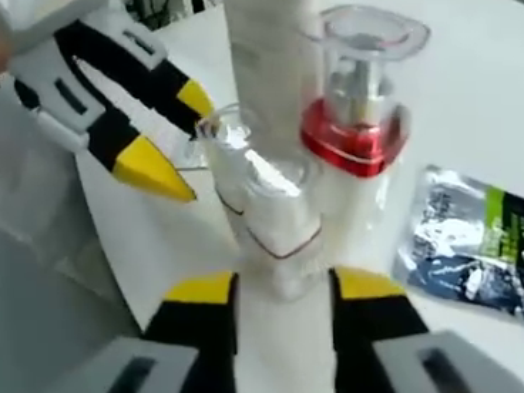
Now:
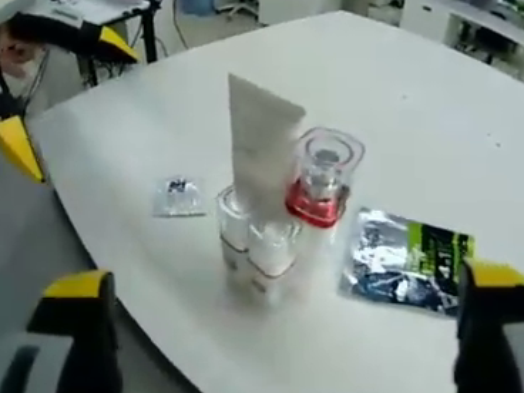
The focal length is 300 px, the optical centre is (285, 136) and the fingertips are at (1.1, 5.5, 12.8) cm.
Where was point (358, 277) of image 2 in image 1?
[418, 260]
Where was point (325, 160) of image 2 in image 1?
[361, 46]
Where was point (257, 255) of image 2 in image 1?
[254, 219]
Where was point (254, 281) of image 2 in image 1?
[260, 260]
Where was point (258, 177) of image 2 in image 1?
[262, 94]
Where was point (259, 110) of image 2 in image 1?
out of view
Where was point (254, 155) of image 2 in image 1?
[256, 61]
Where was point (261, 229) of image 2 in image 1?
[258, 175]
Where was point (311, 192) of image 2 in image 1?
[341, 114]
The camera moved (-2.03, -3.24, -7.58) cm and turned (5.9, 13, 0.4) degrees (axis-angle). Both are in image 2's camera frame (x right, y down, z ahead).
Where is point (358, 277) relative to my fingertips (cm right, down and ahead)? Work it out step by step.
Match in image 1: (418, 260)
Lens distortion: too large to triangulate
Estimated depth: about 26.9 cm
Right of the camera: about 7.3 cm
Down from the camera: about 14.0 cm
Offset = (right, down, depth) - fingertips = (7.3, 14.0, 26.9) - (1.1, 5.5, 12.8) = (6.2, 8.5, 14.1) cm
Between the fingers? no
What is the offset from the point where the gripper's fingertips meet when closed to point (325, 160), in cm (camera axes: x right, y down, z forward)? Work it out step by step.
Match in image 1: (361, 46)
Lens distortion: small
Without the rotation = (361, 46) rotated by (-5.9, -13, -0.4) degrees = (290, 81)
Parallax in y = 81 - 160 = -79 px
Pixels from centre = 81 - 136 = -55 px
Depth = (focal length * move down - pixels from centre * move ahead) / parallax = (300 * (-3.24) - (-55) * (-7.58)) / (-79) = (-972 - 416.9) / (-79) = -1388.9 / (-79) = 17.6 cm
Right of the camera = (x - centre x) * depth / focal length = (325 - 285) * 17.6 / 300 = 2.3 cm
Down from the camera = (y - centre y) * depth / focal length = (160 - 136) * 17.6 / 300 = 1.4 cm
Offset = (right, down, depth) - fingertips = (2.3, 1.4, 17.6) - (1.1, 5.5, 12.8) = (1.2, -4.1, 4.8) cm
Between the fingers? no
